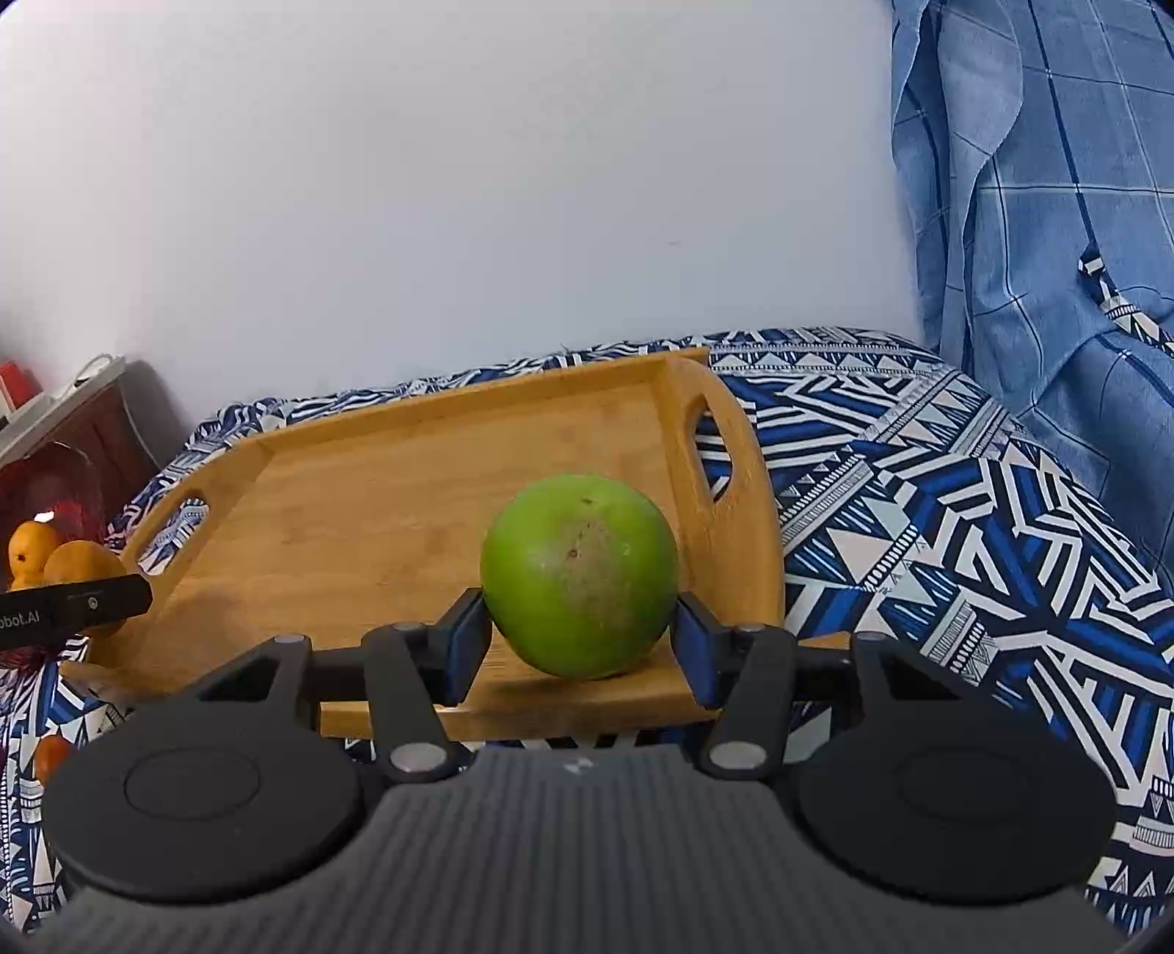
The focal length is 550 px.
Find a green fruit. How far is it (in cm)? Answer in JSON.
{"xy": [580, 555], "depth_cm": 11.8}
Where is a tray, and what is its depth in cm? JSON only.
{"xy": [344, 525], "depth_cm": 28.2}
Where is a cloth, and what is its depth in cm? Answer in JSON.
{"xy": [1000, 223], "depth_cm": 31.2}
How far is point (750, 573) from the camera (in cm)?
17.3
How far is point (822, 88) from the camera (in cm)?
37.8
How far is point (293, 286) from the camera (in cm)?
50.8
